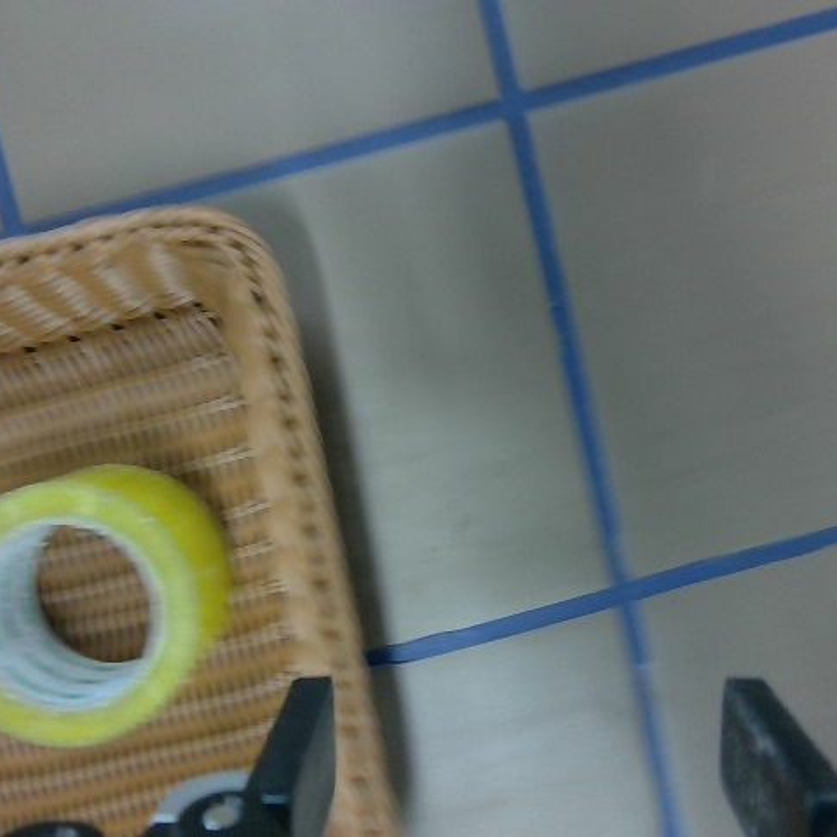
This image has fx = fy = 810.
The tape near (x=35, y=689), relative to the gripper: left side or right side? left
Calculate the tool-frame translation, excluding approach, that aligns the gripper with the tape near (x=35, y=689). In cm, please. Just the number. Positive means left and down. [+19.8, +8.0]
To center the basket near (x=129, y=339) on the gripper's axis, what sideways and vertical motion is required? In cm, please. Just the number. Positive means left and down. [+17.3, -7.1]
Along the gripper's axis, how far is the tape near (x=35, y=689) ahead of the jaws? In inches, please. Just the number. 7.1
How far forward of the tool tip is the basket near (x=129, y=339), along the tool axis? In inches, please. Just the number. 9.3
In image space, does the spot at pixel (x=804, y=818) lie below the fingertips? yes
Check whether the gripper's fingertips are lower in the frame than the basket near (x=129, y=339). yes
